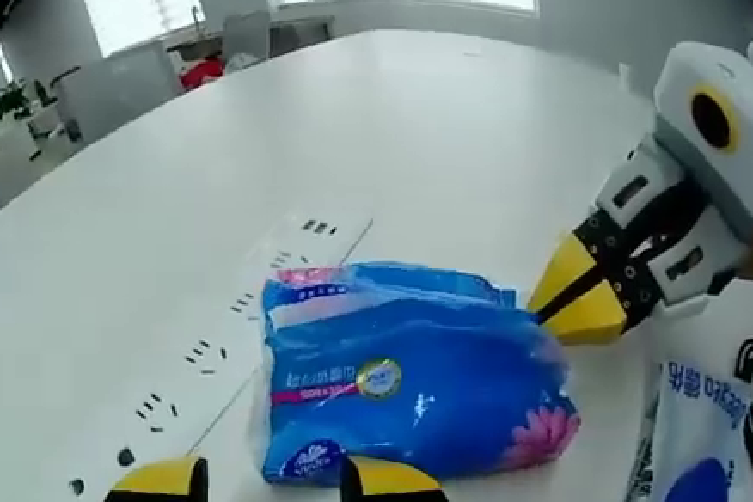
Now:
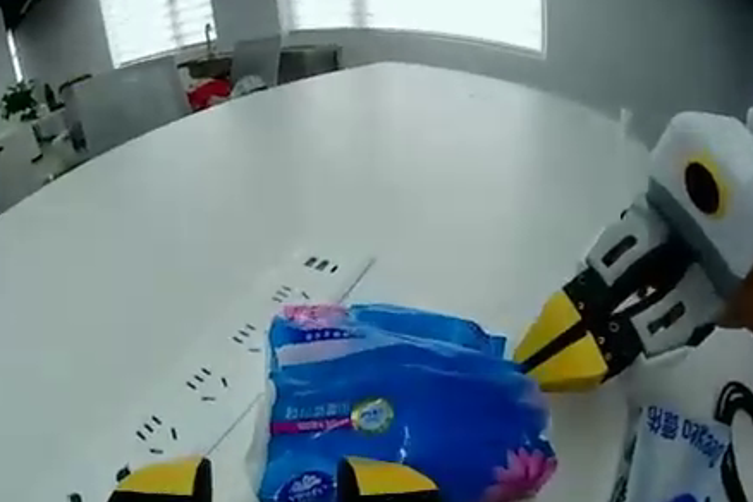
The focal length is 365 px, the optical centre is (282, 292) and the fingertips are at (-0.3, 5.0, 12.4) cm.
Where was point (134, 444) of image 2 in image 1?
[135, 424]
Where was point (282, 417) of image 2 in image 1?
[283, 386]
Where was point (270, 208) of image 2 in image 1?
[265, 177]
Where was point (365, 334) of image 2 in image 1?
[364, 288]
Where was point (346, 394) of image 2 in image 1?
[350, 356]
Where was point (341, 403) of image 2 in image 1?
[345, 367]
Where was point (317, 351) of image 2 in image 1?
[314, 310]
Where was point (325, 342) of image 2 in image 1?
[322, 300]
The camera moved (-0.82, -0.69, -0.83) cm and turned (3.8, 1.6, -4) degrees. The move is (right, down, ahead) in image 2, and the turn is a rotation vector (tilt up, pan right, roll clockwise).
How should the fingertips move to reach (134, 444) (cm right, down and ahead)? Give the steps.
In image 1: (135, 424)
Lens distortion: large, but it has little effect on this depth
Corrected for the turn = (135, 424) rotated by (-3.8, -1.6, 4) degrees = (109, 442)
Parallax in x = 109 - 134 = -25 px
Pixels from centre = 109 - 282 = -173 px
Depth = (focal length * move right - pixels from centre * move ahead) / parallax = (365 * (-0.82) - (-173) * (-0.83)) / (-25) = (-299.3 - 143.59) / (-25) = -442.89 / (-25) = 17.7 cm
Right of the camera ≈ -8.2 cm
Down from the camera ≈ 8.4 cm
Offset = (right, down, depth) - fingertips = (-8.2, 8.4, 17.7) - (-0.3, 5.0, 12.4) = (-7.9, 3.4, 5.3) cm
Would the fingertips close on that exact spot? no
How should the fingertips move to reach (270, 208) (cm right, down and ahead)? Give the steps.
In image 1: (265, 177)
Lens distortion: small
Corrected for the turn = (265, 177) rotated by (-3.8, -1.6, 4) degrees = (262, 202)
Parallax in x = 262 - 270 = -8 px, too small to triangulate
Estimated depth ≈ 35.8 cm
Right of the camera ≈ -1.2 cm
Down from the camera ≈ -8.4 cm
Offset = (right, down, depth) - fingertips = (-1.2, -8.4, 35.8) - (-0.3, 5.0, 12.4) = (-0.9, -13.4, 23.4) cm
Would the fingertips close on that exact spot? no
